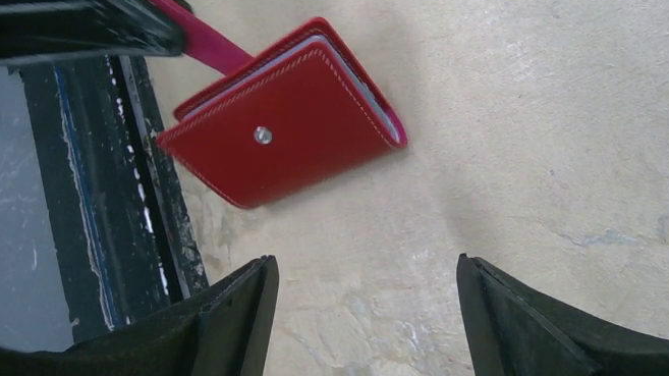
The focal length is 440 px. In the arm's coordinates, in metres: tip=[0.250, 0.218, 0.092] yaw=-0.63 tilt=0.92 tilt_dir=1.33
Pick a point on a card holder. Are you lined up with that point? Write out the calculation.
Card holder: at (291, 120)
Spot straight below the gripper: (442, 224)
Offset right in the image ≈ -0.056 m
Offset up in the image ≈ 0.050 m
Image right, in the arm's axes = (cos(yaw), sin(yaw)) = (cos(-0.63), sin(-0.63)) = (0.808, -0.589)
Image up, in the arm's axes = (-sin(yaw), cos(yaw)) = (0.589, 0.808)
Move = offset right × image right + offset up × image up = -0.056 × (0.808, -0.589) + 0.050 × (0.589, 0.808) = (-0.016, 0.073) m
Target = tip + move = (0.250, 0.218) + (-0.016, 0.073) = (0.234, 0.291) m
Distance to move = √((-0.016)² + 0.073²) = 0.075 m
Lined up (within 0.02 m)? 0.075 ≥ 0.02, so no
